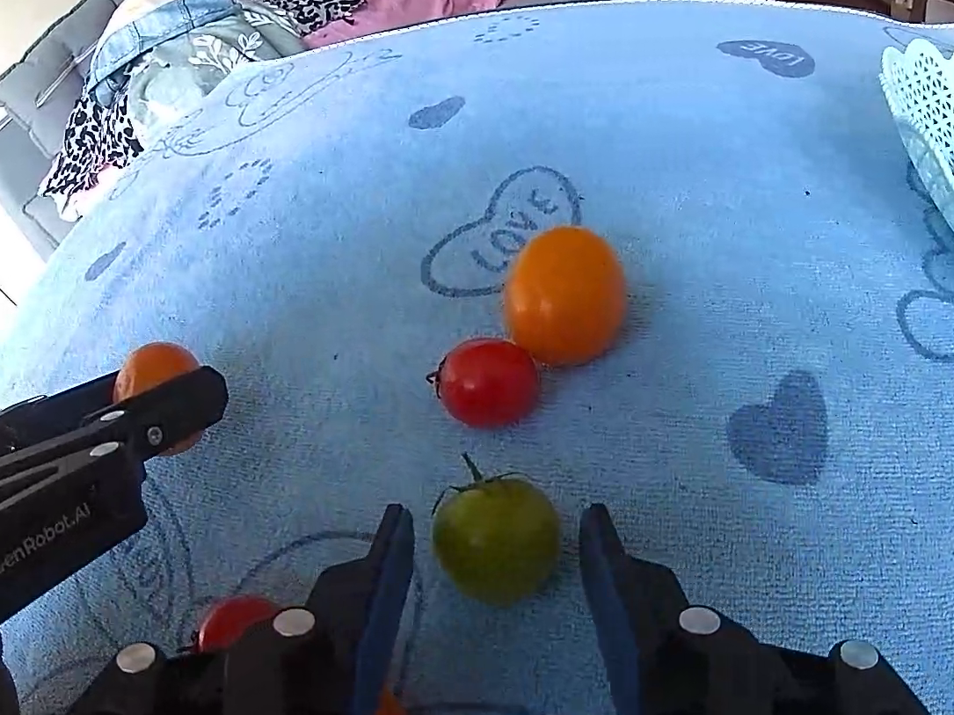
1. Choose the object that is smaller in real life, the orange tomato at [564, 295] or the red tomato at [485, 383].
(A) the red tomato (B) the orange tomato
(A) the red tomato
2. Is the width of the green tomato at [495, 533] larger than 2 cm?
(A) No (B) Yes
(B) Yes
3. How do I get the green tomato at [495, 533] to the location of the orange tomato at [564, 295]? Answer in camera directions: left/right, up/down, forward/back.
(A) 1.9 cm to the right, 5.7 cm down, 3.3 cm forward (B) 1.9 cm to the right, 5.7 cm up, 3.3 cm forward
(B) 1.9 cm to the right, 5.7 cm up, 3.3 cm forward
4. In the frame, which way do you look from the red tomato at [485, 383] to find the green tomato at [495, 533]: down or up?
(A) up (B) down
(B) down
